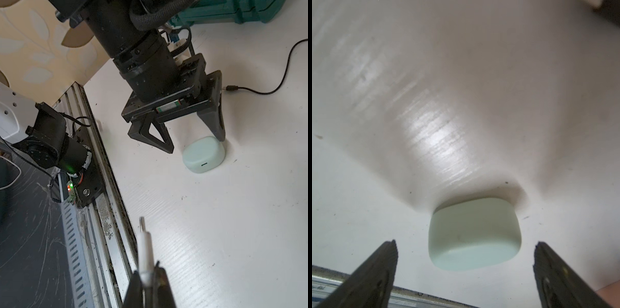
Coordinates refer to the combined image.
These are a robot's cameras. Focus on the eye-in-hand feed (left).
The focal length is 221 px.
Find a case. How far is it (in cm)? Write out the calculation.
Position in the image: (203, 155)
Edges: (184, 164), (223, 145)
Size in pixels = √((223 − 184)² + (164 − 145)²) = 43 px
Physical size ≈ 5.8 cm
Depth = focal length × physical size ÷ size in pixels = 221 × 5.8 ÷ 43 = 29.8 cm
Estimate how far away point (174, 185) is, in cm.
33.9
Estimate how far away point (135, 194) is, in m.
0.374
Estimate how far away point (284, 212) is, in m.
0.246
